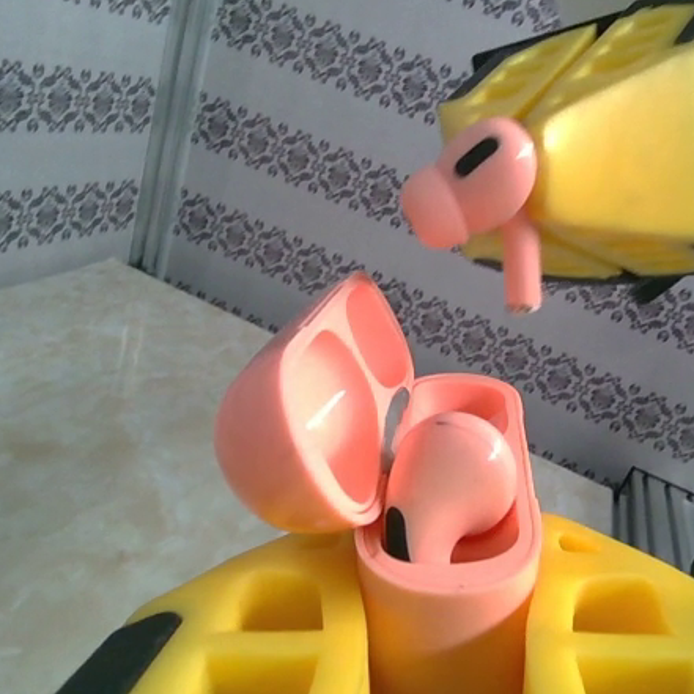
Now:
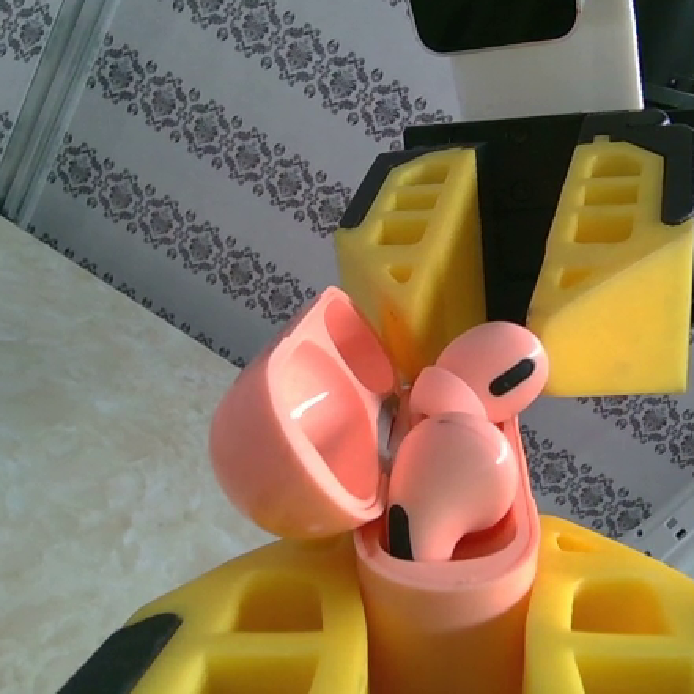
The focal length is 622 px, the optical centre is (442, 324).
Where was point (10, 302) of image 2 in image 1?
[157, 344]
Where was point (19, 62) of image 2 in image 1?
[135, 134]
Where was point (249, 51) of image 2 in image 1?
[324, 77]
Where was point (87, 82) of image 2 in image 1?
[191, 139]
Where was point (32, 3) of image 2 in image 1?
[137, 80]
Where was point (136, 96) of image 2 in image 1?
[233, 142]
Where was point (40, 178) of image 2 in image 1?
[167, 233]
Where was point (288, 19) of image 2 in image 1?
[354, 38]
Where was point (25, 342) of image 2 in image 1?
[174, 376]
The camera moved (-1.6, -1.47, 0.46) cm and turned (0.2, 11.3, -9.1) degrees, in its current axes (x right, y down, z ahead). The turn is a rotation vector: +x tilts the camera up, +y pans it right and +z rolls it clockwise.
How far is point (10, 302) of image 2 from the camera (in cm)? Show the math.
Same point in image 1: (157, 344)
Lens distortion: too large to triangulate
Depth ≈ 59.6 cm
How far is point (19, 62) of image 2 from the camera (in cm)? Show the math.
Same point in image 1: (135, 134)
Lens distortion: too large to triangulate
Depth ≈ 68.9 cm
